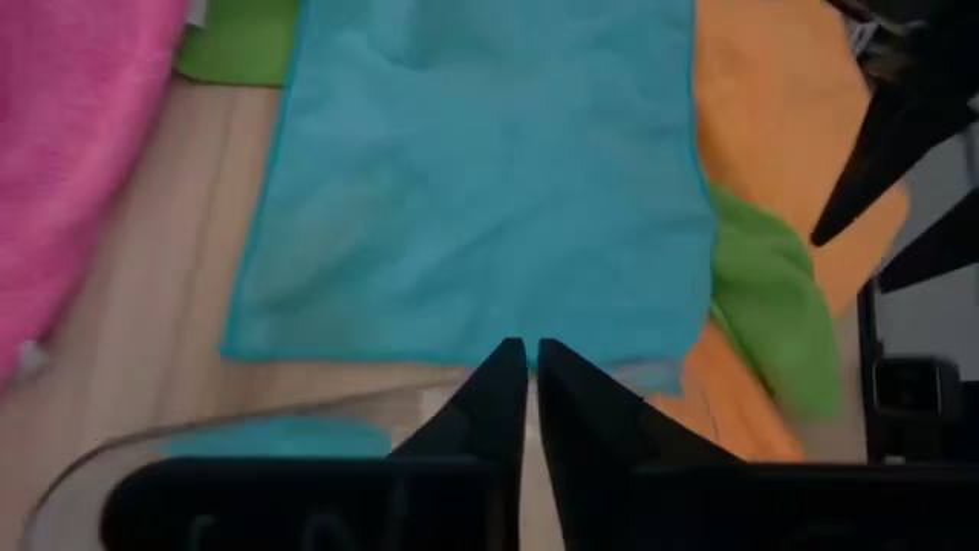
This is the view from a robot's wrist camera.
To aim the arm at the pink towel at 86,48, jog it 22 cm left and 8 cm up.
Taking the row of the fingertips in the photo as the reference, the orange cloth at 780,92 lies above it.
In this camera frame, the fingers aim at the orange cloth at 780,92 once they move up.
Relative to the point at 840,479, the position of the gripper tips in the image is higher.
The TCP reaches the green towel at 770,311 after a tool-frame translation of 17 cm right, 7 cm down and 20 cm forward.
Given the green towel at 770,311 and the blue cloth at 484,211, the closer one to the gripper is the blue cloth.
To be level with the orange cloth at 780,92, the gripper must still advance 35 cm.
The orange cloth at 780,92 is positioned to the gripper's right.
